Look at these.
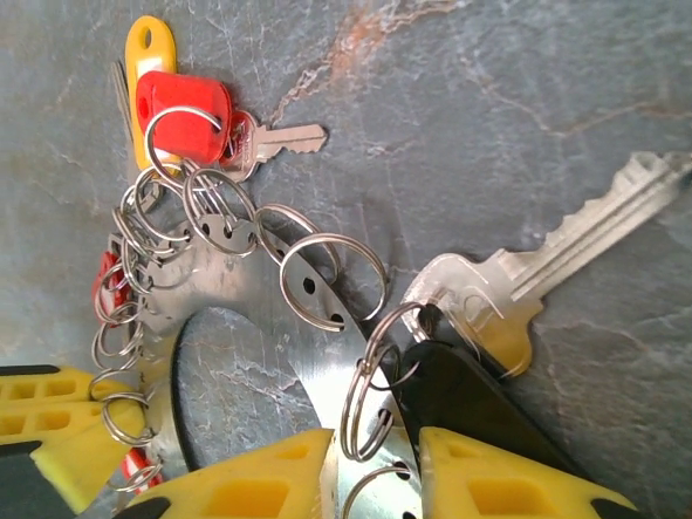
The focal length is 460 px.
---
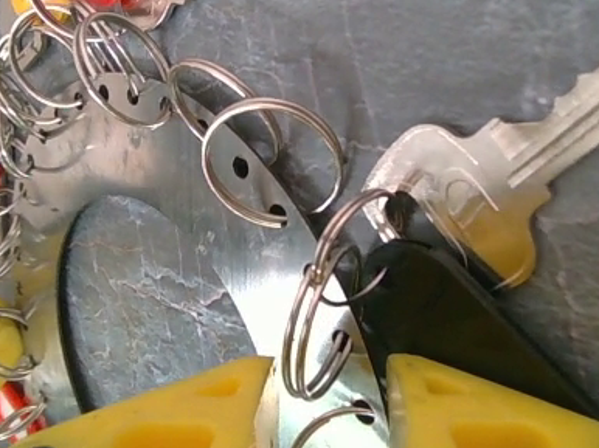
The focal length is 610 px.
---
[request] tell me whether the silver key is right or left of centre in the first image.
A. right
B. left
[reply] A
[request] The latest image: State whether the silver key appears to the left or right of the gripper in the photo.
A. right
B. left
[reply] A
